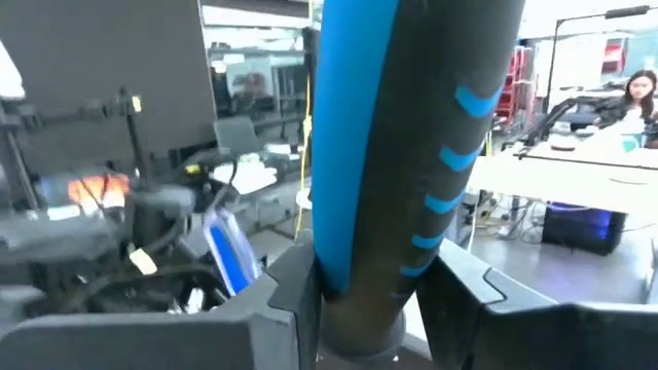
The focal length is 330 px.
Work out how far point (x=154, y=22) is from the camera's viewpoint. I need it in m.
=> Around 2.879 m
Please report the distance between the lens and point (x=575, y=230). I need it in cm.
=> Around 250.1 cm
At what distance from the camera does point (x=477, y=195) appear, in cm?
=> Around 317.0 cm
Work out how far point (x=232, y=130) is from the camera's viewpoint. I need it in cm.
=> Around 340.4 cm
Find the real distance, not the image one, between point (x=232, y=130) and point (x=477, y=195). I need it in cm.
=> Around 251.2 cm
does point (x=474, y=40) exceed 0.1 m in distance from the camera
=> Nope
